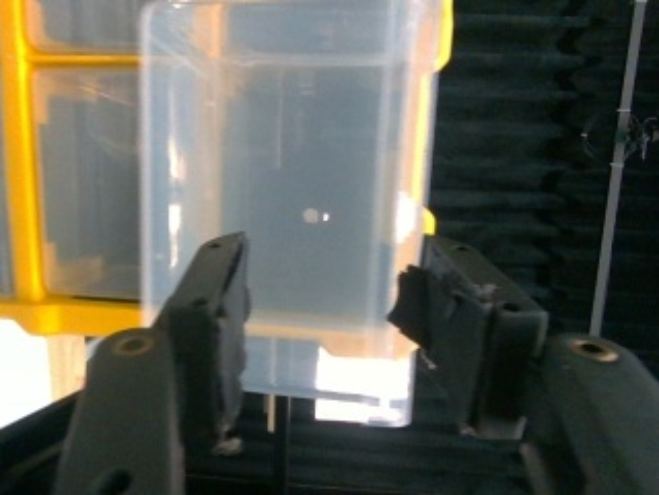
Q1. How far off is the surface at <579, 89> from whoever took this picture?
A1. 204.6 centimetres

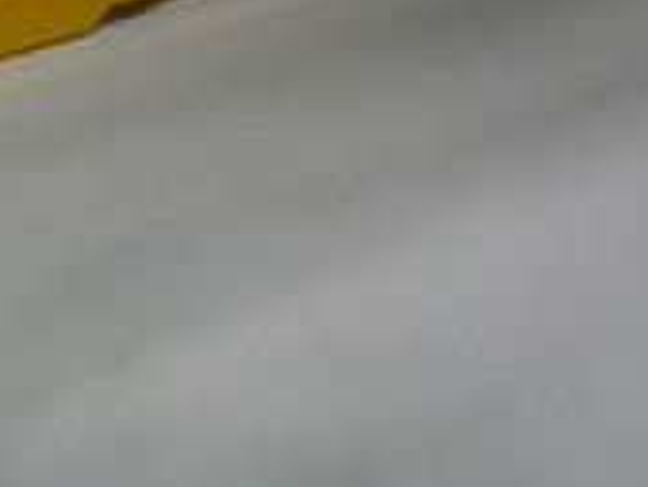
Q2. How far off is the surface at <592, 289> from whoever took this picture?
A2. 22.7 centimetres

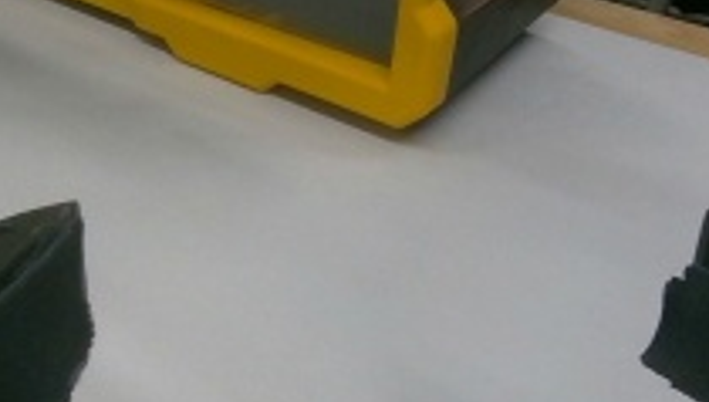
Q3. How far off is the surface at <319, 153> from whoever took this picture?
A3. 28.5 centimetres

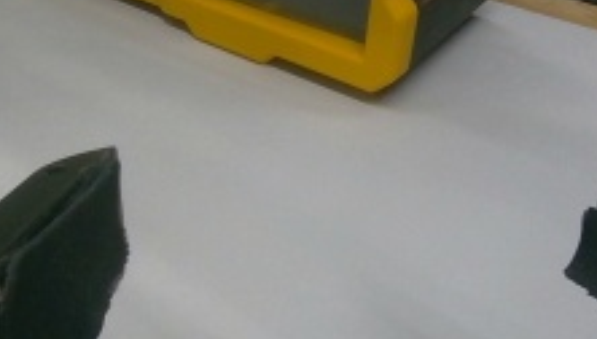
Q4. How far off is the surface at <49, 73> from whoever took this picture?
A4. 30.3 centimetres

